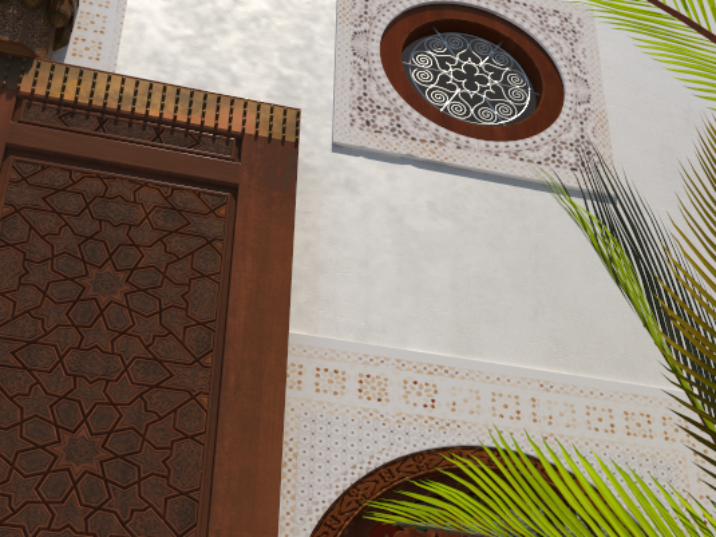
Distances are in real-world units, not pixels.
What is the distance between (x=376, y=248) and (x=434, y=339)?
0.21m

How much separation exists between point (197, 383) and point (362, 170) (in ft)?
2.03

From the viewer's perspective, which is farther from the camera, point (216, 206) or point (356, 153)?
point (356, 153)

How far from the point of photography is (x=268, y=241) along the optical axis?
1960 mm

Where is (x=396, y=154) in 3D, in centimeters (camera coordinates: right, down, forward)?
(7, -21, 225)

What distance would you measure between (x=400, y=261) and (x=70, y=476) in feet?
2.41

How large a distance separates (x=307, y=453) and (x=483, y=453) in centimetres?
29

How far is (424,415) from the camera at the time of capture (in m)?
1.89

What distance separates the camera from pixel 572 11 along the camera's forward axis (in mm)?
2646

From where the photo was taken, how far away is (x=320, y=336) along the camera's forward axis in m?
1.95

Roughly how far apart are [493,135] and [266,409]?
86cm

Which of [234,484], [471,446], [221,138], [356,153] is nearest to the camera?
[234,484]

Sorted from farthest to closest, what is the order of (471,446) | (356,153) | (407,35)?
(407,35)
(356,153)
(471,446)

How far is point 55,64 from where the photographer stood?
2091mm

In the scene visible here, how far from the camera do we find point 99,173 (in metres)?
1.97

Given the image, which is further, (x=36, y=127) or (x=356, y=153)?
(x=356, y=153)

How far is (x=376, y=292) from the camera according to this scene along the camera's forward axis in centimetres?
204

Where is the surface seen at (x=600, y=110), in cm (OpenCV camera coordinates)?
(50, -32, 247)

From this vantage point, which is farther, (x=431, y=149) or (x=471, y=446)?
(x=431, y=149)

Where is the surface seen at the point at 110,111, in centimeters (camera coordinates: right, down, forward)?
(-42, -26, 206)

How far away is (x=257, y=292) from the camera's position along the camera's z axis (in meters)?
1.89

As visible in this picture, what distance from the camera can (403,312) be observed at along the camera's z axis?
6.64 ft

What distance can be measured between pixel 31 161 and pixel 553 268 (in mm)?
926
